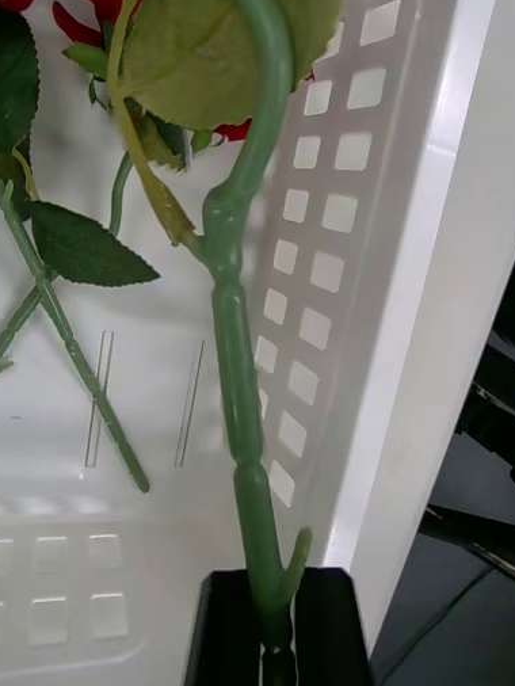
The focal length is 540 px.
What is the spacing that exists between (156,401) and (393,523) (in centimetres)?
19.6

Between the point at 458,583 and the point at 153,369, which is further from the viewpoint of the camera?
the point at 458,583

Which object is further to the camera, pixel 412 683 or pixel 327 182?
pixel 412 683

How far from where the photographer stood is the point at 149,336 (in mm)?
269

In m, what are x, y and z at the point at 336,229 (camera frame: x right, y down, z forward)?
(0.033, -0.048, 0.222)

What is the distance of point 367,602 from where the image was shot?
386mm

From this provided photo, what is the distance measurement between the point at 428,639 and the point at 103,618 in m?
1.733

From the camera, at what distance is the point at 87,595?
25.2cm

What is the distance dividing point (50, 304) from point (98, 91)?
0.317 ft

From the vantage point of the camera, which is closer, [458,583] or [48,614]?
[48,614]

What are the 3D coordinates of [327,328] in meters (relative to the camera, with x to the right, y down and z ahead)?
(0.029, -0.006, 0.224)

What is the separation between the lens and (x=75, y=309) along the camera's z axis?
0.253 meters

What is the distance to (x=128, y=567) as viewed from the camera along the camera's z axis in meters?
0.272

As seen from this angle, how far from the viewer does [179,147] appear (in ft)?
0.716

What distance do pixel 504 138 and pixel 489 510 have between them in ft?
4.793

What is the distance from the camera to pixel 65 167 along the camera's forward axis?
9.26 inches

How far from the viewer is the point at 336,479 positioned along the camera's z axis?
0.699 feet
